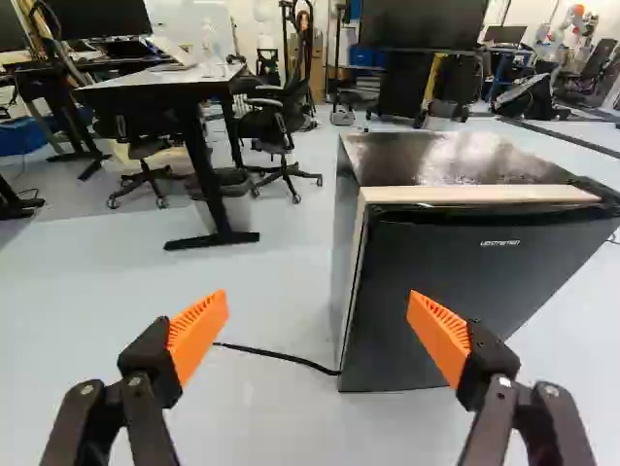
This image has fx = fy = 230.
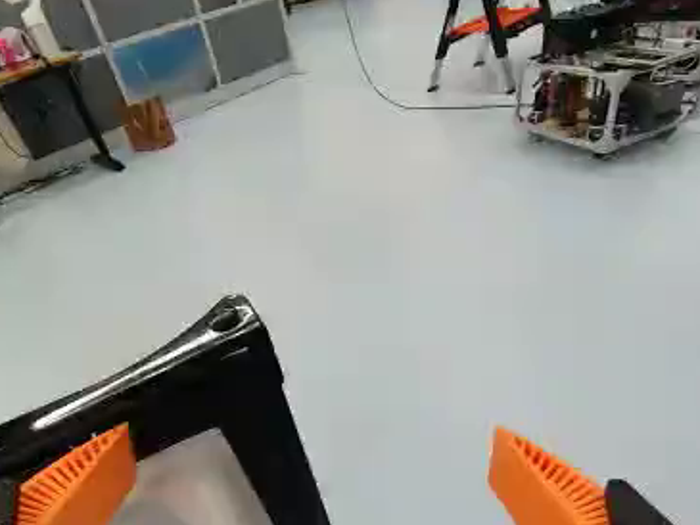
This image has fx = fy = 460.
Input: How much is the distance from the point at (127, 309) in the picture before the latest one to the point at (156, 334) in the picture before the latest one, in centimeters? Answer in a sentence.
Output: I get 130.8 cm.
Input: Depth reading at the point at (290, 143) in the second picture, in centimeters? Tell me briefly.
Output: Roughly 306.9 cm from the viewpoint.
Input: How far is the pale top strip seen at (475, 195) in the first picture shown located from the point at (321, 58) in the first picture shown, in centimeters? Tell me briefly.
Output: Roughly 509.7 cm.
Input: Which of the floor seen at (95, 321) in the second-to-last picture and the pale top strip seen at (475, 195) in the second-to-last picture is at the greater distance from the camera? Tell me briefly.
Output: The floor, by depth.
